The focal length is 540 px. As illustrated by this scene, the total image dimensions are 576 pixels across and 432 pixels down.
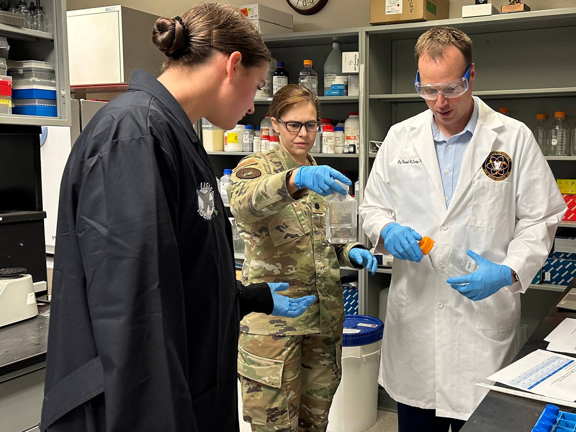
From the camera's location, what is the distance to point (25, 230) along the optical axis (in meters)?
2.16

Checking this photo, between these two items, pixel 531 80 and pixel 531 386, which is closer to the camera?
pixel 531 386

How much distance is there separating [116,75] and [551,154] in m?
2.57

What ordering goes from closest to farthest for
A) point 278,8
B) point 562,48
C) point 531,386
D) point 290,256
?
point 531,386, point 290,256, point 562,48, point 278,8

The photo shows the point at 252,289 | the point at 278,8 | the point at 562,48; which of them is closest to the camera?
the point at 252,289

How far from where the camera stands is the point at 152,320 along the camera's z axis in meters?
0.89

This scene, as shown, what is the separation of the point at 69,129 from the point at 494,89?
259 cm

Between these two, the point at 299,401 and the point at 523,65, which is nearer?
the point at 299,401

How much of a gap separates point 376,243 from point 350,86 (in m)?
1.46

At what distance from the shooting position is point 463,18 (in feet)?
9.24

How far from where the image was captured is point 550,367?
1348 millimetres

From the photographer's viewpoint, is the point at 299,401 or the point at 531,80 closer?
the point at 299,401

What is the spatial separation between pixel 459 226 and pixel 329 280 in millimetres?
505

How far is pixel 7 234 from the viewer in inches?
82.7

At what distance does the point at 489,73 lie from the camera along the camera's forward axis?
3156 millimetres

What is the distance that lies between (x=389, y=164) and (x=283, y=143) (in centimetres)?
41

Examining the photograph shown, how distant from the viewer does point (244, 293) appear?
1.54 meters

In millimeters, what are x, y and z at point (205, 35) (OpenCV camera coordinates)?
(-161, -350, 1053)

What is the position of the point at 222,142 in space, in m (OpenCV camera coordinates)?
(-0.44, -0.49, 3.63)

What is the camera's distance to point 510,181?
1.83 metres

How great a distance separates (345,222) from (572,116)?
65.4 inches

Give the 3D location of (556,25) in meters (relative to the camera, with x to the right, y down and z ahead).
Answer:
(1.45, -1.03, 2.92)

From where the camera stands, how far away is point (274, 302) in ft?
5.43
